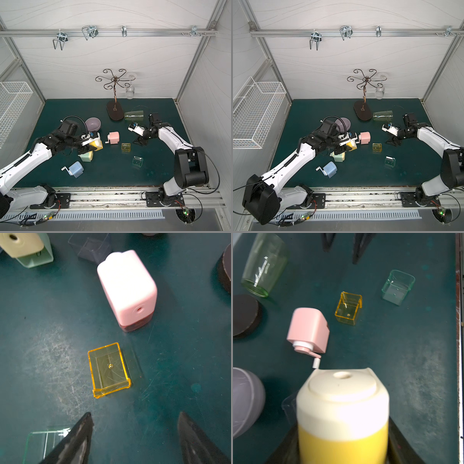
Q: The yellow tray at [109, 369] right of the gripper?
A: No.
